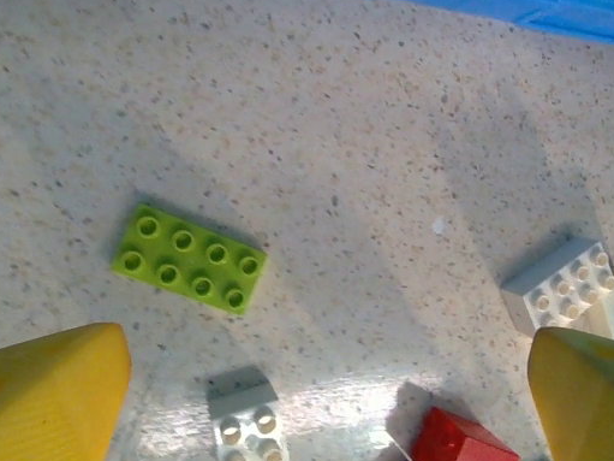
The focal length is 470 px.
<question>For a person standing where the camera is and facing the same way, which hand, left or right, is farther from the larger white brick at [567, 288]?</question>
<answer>left</answer>
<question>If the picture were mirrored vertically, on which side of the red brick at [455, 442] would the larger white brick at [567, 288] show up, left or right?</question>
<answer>right</answer>
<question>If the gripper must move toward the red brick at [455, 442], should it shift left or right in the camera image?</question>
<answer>right</answer>
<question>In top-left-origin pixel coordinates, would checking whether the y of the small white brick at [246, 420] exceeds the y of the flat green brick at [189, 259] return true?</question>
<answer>yes</answer>
